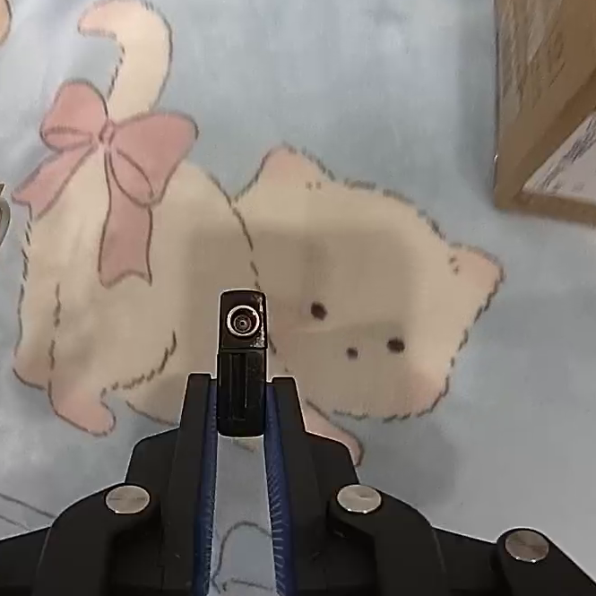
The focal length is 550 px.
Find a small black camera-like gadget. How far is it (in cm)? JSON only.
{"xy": [240, 357], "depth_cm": 12.0}
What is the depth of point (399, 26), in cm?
24.6
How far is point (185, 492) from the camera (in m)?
0.08
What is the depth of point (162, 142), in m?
0.27
